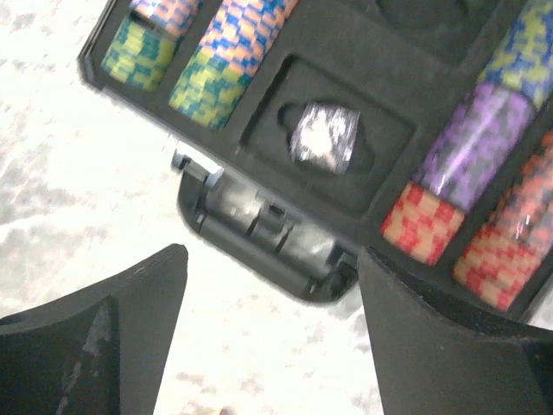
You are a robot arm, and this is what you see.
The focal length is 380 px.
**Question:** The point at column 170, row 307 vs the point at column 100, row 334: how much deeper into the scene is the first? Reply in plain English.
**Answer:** The point at column 170, row 307 is farther by 0.047 meters.

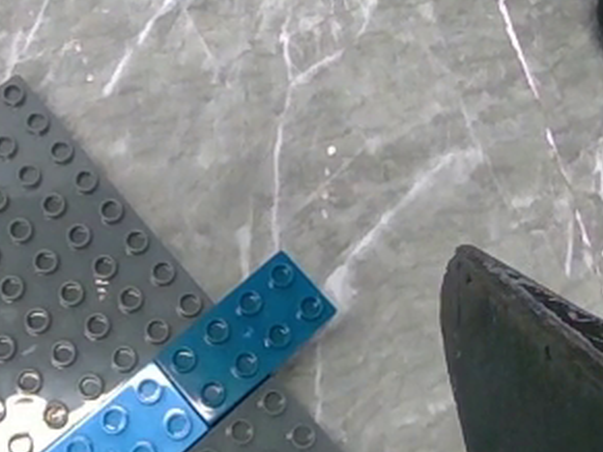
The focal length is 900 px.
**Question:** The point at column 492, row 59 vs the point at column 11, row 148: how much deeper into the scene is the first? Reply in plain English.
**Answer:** The point at column 492, row 59 is farther by 0.071 meters.

